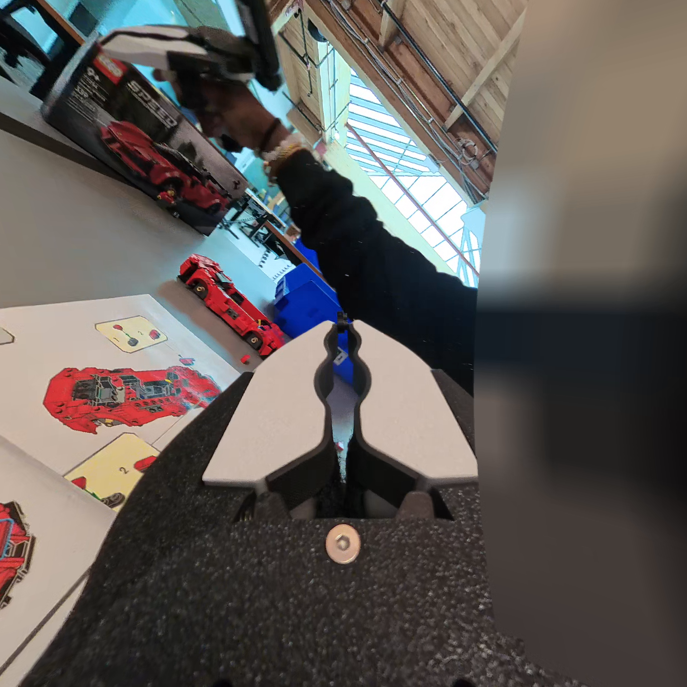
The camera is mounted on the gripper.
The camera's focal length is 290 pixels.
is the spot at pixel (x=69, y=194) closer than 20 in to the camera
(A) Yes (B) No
A
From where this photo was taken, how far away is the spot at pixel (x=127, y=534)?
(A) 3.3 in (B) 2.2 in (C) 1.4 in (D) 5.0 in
B
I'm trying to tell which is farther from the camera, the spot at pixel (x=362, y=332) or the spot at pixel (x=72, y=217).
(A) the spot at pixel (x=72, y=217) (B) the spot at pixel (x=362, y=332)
A
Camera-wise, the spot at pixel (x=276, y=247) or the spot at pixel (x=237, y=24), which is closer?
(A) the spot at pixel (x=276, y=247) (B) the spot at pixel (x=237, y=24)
A
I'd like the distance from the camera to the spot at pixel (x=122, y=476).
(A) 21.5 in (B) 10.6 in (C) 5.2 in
C
